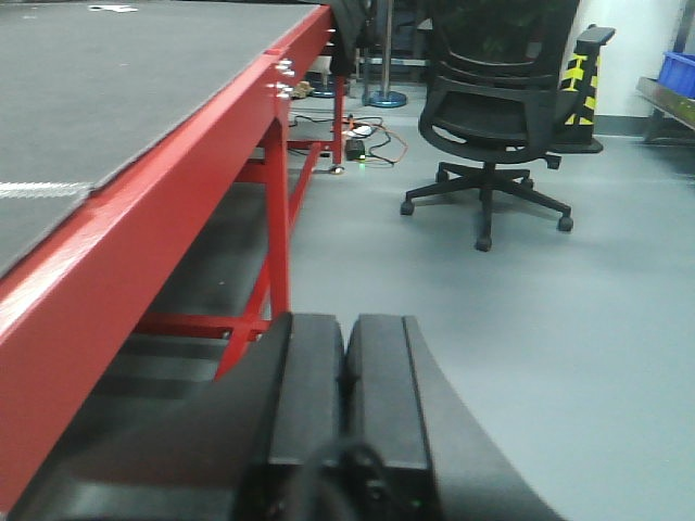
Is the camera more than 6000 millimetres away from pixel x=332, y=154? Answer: No.
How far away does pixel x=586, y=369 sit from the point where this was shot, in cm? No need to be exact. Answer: 142
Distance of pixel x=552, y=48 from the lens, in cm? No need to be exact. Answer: 172
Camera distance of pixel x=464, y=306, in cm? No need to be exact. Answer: 165
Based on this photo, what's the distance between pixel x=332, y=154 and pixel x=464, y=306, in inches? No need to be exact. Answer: 47
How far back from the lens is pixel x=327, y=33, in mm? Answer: 1713
